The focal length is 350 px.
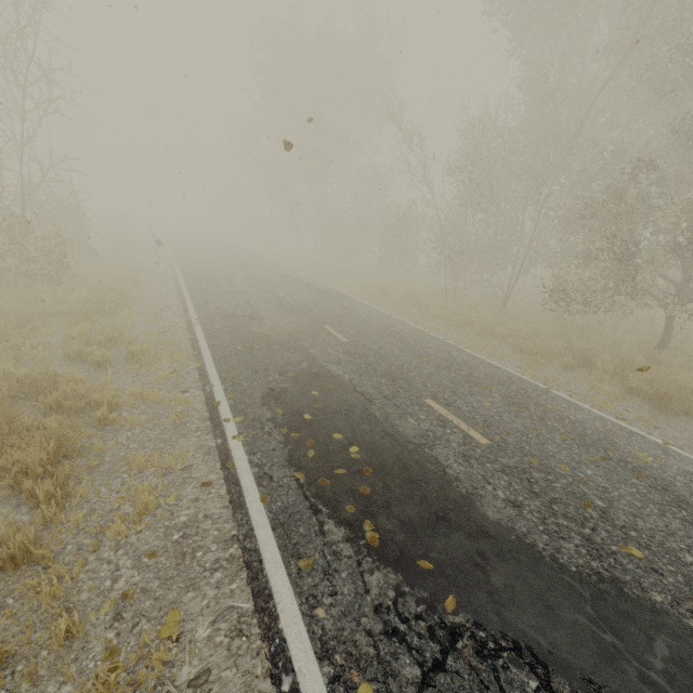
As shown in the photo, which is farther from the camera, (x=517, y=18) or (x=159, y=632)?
(x=517, y=18)

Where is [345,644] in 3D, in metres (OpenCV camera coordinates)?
(0.00, 2.38, 2.76)

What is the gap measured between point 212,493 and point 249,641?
1.78 meters

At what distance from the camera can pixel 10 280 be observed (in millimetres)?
12125

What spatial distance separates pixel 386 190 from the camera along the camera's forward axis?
94.8 feet

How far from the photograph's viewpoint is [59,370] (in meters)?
6.88

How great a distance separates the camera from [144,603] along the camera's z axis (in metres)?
3.05

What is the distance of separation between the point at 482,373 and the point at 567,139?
10984mm

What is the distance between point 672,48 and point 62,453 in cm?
1856

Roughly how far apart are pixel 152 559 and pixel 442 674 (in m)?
2.80

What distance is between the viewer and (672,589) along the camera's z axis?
3.42 metres

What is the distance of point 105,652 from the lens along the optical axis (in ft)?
8.84

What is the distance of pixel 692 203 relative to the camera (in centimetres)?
1034

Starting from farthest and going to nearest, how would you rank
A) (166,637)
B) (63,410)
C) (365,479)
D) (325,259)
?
(325,259), (63,410), (365,479), (166,637)

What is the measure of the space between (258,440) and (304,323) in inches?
242

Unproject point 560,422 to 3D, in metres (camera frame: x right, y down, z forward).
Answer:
(4.05, 1.45, 6.56)

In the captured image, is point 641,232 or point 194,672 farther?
point 641,232

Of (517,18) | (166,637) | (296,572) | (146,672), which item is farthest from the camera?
(517,18)

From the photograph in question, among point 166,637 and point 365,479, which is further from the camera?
point 365,479

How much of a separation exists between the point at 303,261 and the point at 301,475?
82.0 ft

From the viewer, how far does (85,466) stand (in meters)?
4.52

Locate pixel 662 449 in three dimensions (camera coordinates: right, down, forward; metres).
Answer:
(5.59, 1.83, 6.14)
